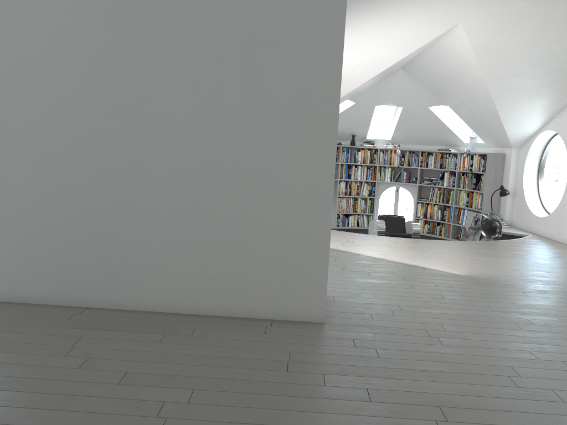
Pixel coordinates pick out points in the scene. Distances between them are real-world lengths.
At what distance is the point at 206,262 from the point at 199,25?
1.59m

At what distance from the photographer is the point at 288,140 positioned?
329cm

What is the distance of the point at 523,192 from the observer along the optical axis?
900cm

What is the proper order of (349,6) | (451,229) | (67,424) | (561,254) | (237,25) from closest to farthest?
(67,424), (237,25), (349,6), (561,254), (451,229)

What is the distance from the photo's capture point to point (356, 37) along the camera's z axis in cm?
644

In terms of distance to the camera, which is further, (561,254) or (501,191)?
(501,191)

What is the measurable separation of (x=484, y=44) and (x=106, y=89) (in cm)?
508

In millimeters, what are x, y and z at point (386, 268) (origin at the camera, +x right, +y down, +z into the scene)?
(1081, 746, 5164)

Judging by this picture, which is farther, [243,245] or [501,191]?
[501,191]

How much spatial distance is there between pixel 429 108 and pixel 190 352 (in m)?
8.58

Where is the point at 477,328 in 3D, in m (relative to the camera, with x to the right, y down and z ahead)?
(1.37, 0.93, 3.47)

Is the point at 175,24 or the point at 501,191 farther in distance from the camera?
the point at 501,191

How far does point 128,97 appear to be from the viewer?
10.8ft

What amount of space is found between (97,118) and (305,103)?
4.61 ft

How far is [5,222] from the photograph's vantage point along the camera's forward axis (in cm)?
340

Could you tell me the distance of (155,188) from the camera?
335 cm

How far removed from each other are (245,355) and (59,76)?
7.22 feet

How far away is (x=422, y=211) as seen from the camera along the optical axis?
1116 centimetres

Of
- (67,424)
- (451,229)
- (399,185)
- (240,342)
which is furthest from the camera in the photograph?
(399,185)

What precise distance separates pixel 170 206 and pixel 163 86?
2.64 ft

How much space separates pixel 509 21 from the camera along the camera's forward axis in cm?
595

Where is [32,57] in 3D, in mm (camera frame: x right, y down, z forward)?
(-1682, -942, 3288)

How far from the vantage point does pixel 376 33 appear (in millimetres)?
6328
